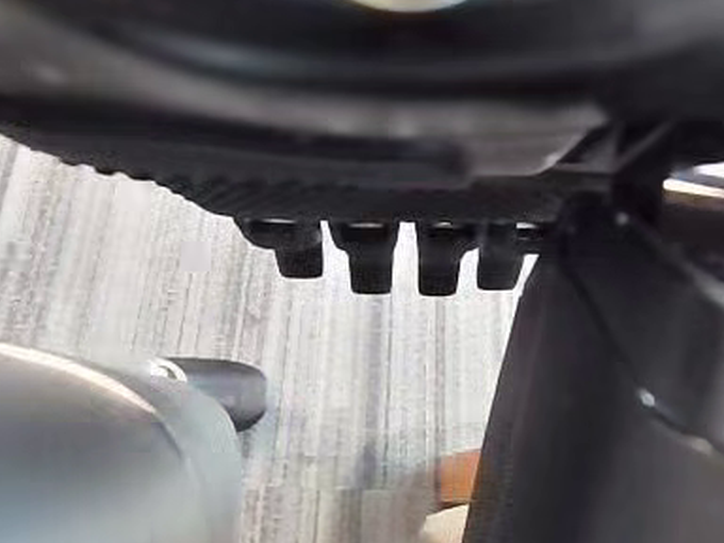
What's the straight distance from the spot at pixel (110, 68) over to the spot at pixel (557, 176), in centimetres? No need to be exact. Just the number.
5
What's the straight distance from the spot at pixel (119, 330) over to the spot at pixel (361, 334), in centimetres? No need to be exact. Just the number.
24
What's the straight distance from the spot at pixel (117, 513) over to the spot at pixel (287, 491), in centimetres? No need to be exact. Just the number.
51
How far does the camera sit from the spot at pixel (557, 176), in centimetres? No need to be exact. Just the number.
7
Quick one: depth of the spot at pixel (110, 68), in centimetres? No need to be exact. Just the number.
6
